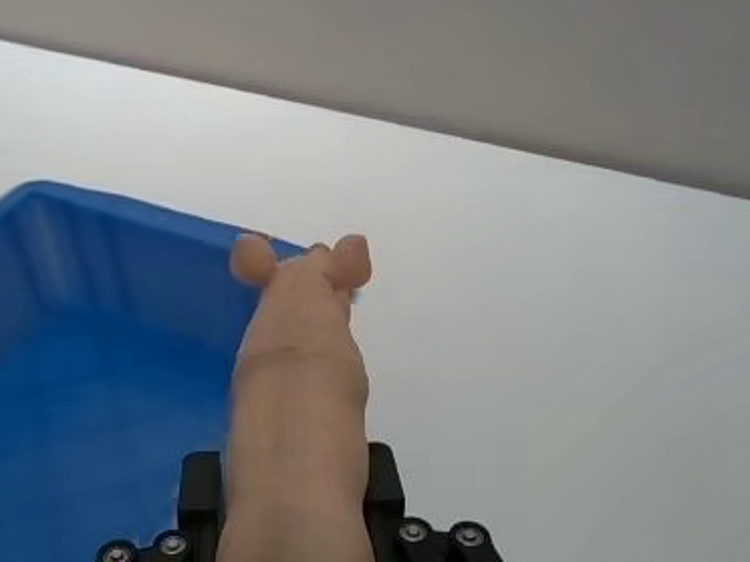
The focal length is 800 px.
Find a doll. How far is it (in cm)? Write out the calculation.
Location: (299, 391)
Edge pixels: (228, 437), (365, 437)
Span in pixels = 365 - 228 = 137 px
True span ≈ 2.7 cm
Depth = focal length · true span / span in pixels = 800 · 2.7 / 137 = 15.8 cm
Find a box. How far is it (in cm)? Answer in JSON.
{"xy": [59, 224], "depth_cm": 39.3}
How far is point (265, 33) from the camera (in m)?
0.57
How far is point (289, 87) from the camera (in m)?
0.59
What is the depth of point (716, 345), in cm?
37.9
